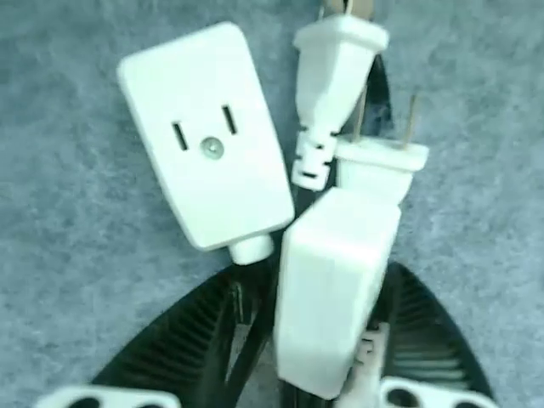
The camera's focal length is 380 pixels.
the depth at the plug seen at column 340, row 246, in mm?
80
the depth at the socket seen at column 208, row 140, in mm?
88
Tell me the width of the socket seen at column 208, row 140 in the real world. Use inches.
1.2
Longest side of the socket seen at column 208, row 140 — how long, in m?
0.055
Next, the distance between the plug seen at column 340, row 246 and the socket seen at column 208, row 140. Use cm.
3.8
